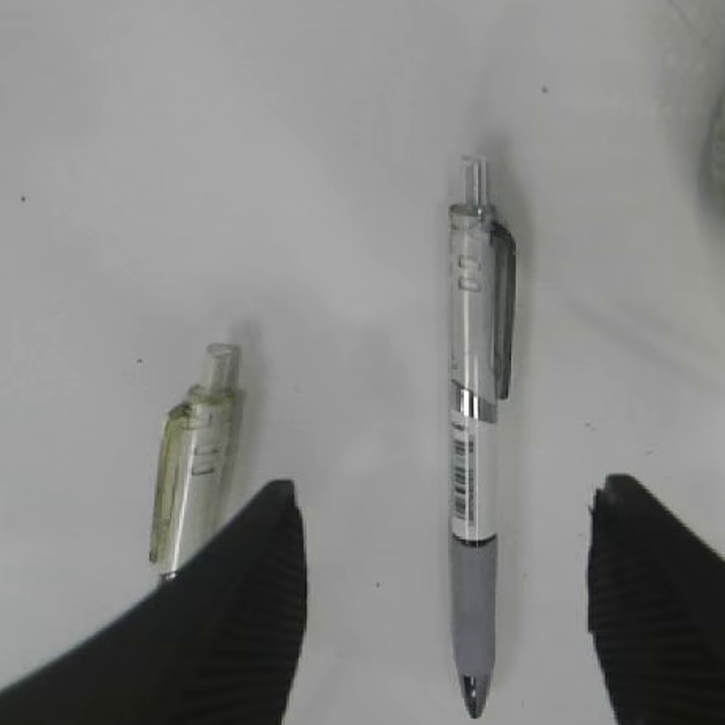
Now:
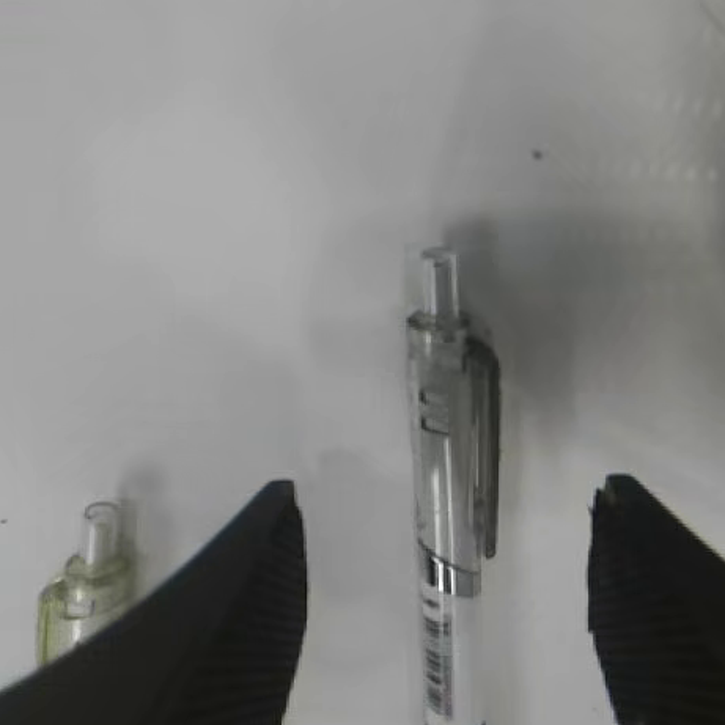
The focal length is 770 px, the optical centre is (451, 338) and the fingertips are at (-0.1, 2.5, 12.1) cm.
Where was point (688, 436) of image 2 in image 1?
[652, 304]
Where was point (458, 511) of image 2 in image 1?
[482, 353]
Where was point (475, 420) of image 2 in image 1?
[497, 285]
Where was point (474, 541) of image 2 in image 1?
[493, 380]
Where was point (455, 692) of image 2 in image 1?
[476, 501]
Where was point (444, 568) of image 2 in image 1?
[469, 396]
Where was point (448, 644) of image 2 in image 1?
[472, 459]
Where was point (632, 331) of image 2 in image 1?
[612, 221]
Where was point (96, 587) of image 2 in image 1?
[212, 405]
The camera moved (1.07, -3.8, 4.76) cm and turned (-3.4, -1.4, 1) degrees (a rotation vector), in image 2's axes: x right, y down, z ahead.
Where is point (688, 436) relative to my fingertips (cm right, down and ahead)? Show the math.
Match in image 1: (652, 304)
Lens distortion: small
Corrected for the turn = (652, 304) rotated by (3.4, 1.4, -1) degrees = (672, 254)
Parallax in y = 254 - 436 = -182 px
Pixels from centre = 254 - 338 = -84 px
Depth = (focal length * move down - pixels from centre * move ahead) / parallax = (770 * (-3.8) - (-84) * 4.76) / (-182) = (-2926 - (-399.84)) / (-182) = -2526.16 / (-182) = 13.9 cm
Right of the camera = (x - centre x) * depth / focal length = (688 - 451) * 13.9 / 770 = 4.3 cm
Down from the camera = (y - centre y) * depth / focal length = (436 - 338) * 13.9 / 770 = 1.8 cm
Offset = (right, down, depth) - fingertips = (4.3, 1.8, 13.9) - (-0.1, 2.5, 12.1) = (4.4, -0.7, 1.8) cm
Would the fingertips close on that exact spot? no
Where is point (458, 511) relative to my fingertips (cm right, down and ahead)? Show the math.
Match in image 1: (482, 353)
Lens distortion: small
Corrected for the turn = (482, 353) rotated by (3.4, 1.4, -1) degrees = (501, 307)
Parallax in y = 307 - 511 = -204 px
Pixels from centre = 307 - 338 = -31 px
Depth = (focal length * move down - pixels from centre * move ahead) / parallax = (770 * (-3.8) - (-31) * 4.76) / (-204) = (-2926 - (-147.56)) / (-204) = -2778.44 / (-204) = 13.6 cm
Right of the camera = (x - centre x) * depth / focal length = (458 - 451) * 13.6 / 770 = 0.1 cm
Down from the camera = (y - centre y) * depth / focal length = (511 - 338) * 13.6 / 770 = 3.1 cm
Offset = (right, down, depth) - fingertips = (0.1, 3.1, 13.6) - (-0.1, 2.5, 12.1) = (0.2, 0.6, 1.5) cm
Would the fingertips close on that exact spot? maybe
